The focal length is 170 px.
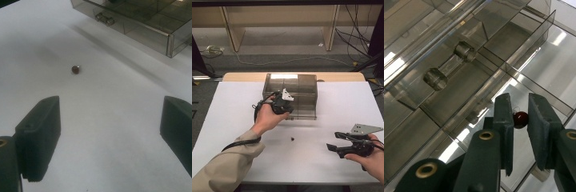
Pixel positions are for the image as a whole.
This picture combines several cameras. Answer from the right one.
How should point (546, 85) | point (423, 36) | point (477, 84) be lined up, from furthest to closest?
point (477, 84), point (546, 85), point (423, 36)

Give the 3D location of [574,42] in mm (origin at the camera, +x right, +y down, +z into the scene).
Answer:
(114, -64, 194)

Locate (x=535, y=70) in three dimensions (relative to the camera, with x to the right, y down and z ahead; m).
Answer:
(0.064, -0.029, 0.192)

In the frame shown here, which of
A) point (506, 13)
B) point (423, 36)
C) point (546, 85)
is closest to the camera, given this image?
point (423, 36)

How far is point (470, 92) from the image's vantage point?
19.9cm

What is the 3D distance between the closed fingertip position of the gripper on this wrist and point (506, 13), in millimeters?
71

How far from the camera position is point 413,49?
0.317 feet

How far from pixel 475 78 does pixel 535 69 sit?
70mm

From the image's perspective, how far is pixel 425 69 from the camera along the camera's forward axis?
0.343ft

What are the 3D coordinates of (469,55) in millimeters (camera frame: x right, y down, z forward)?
(-6, -25, 109)

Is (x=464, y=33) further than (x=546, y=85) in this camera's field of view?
No

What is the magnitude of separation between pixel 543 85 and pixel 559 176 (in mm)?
128

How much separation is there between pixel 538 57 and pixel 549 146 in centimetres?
14.9

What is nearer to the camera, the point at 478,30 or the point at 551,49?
the point at 478,30

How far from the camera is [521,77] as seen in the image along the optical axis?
0.190m

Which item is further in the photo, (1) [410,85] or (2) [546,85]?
(2) [546,85]

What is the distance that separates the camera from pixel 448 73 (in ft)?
0.356

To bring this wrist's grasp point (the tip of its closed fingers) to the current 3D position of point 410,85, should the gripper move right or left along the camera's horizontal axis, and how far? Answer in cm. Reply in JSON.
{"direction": "left", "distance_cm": 6.5}

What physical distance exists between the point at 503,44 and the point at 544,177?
164 millimetres

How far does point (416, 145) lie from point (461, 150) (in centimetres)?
4.9

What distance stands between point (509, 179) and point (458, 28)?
0.130m

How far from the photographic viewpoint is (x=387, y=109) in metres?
0.104

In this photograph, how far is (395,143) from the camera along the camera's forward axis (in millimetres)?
196

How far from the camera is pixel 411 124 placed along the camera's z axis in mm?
201

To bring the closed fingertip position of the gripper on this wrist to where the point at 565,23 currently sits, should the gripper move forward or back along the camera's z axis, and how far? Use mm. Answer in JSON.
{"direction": "forward", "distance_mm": 41}

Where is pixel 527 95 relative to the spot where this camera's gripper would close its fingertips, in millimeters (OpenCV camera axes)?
(25, -8, 71)

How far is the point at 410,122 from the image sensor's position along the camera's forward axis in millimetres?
202
